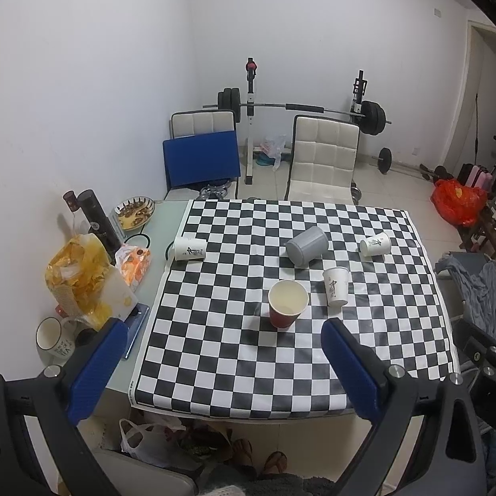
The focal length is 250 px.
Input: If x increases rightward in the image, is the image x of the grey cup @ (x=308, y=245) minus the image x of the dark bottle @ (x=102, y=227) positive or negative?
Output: positive
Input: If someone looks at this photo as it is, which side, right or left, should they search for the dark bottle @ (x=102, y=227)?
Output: left
